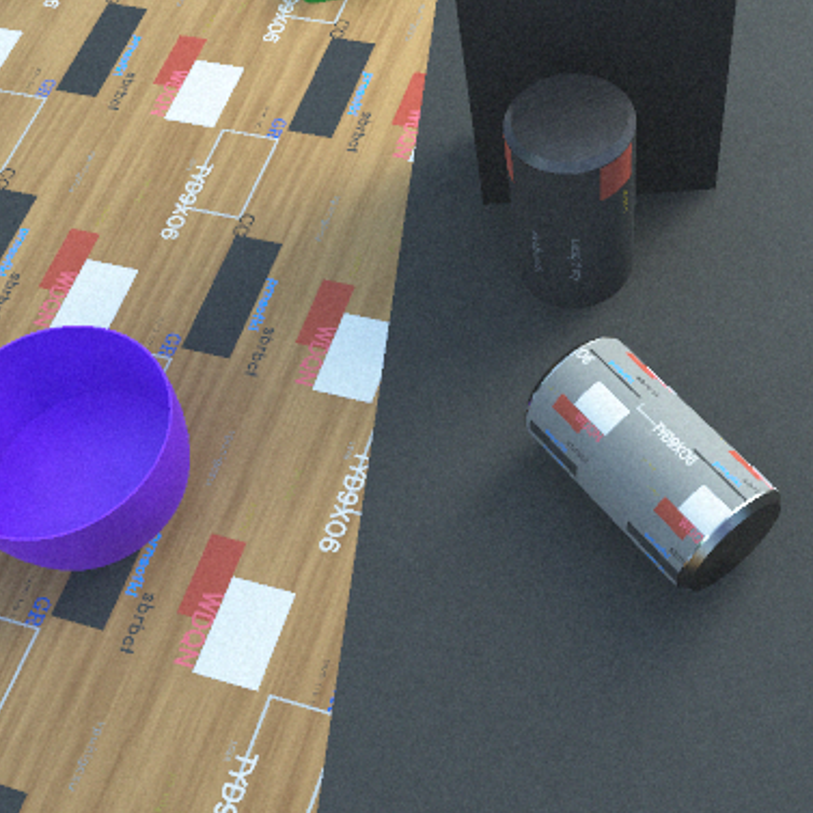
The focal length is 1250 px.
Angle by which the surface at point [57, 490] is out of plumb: 90°
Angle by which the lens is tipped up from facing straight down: 31°
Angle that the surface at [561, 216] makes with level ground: 90°
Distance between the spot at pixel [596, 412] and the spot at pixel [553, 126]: 0.144 m
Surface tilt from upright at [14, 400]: 10°
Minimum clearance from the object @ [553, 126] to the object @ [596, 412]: 0.050 m
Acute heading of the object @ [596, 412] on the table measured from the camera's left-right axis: 54°
